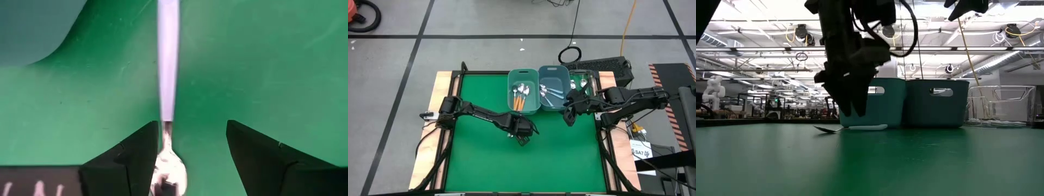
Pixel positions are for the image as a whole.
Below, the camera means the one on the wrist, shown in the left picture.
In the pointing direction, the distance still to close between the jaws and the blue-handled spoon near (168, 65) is 3 centimeters.
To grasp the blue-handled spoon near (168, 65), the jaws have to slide left.
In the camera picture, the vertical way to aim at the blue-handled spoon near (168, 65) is up.
